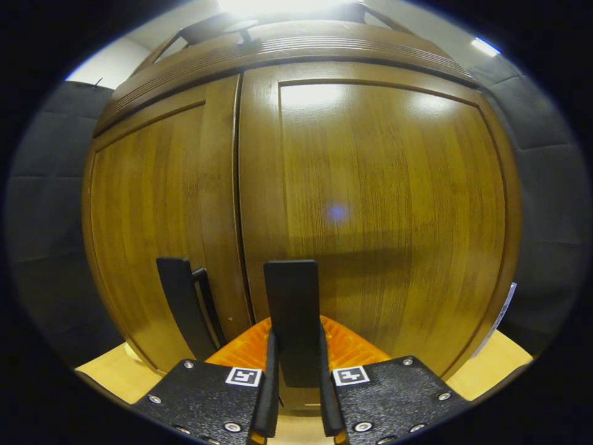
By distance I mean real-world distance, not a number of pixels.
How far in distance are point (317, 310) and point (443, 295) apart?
0.127 metres

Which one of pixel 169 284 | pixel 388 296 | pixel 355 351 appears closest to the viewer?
pixel 355 351

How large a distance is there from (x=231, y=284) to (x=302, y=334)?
7.1 cm

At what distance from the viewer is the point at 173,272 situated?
110mm

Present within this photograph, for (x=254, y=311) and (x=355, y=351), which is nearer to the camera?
(x=355, y=351)

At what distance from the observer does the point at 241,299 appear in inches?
5.61

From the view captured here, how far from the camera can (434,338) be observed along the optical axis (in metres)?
0.137

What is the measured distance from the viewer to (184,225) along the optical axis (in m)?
0.145

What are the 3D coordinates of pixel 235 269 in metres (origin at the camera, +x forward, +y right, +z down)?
(0.141, -0.046, 0.041)

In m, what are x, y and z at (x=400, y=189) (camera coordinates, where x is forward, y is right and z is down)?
(0.129, 0.076, -0.028)

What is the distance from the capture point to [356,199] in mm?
132

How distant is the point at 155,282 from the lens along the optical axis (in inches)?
6.04

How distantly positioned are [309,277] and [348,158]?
0.094 m

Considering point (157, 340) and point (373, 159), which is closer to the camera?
point (373, 159)

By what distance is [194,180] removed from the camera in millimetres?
141

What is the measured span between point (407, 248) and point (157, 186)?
21.8cm

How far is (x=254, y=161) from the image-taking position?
5.32 inches

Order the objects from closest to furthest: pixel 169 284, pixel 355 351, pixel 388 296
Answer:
pixel 355 351 < pixel 169 284 < pixel 388 296

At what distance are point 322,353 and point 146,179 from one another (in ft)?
0.694

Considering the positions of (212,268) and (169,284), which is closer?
(169,284)

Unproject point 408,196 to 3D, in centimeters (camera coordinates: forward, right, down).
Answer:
(12.8, 8.2, -2.2)

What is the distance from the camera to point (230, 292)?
0.468 feet

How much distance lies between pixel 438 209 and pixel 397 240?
0.150 ft
